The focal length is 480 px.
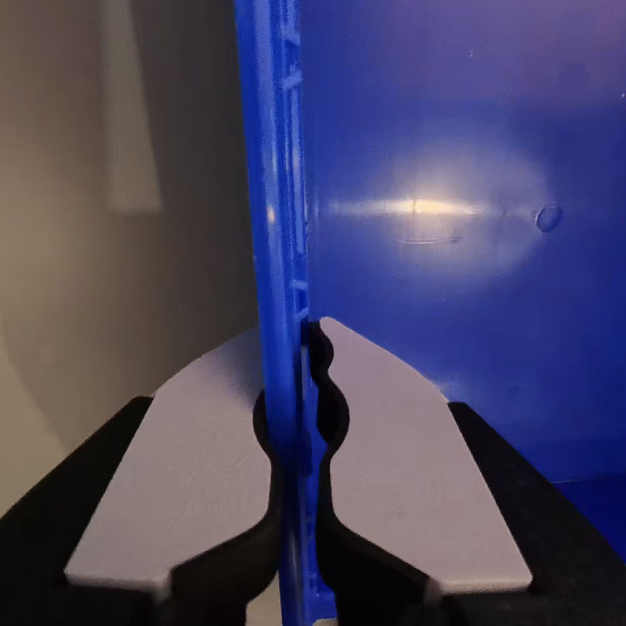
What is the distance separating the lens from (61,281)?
17.7 centimetres

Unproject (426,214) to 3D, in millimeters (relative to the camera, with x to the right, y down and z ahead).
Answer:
(41, -34, 177)

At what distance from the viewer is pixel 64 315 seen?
0.595 feet

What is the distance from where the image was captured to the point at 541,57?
0.537ft

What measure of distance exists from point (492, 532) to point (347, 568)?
0.022 meters

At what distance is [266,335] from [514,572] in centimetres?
5.7

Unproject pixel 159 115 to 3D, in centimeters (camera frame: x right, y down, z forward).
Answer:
(-5.0, -6.3, 16.1)

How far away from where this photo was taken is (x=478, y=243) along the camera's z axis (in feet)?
0.599

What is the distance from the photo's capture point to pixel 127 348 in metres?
0.188

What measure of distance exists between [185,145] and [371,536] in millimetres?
141

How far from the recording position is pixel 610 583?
62 millimetres

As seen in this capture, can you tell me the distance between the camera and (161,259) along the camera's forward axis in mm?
177

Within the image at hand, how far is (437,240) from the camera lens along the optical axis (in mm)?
181

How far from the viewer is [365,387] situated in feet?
0.324

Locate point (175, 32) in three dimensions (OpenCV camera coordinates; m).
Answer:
(-0.042, -0.085, 0.154)
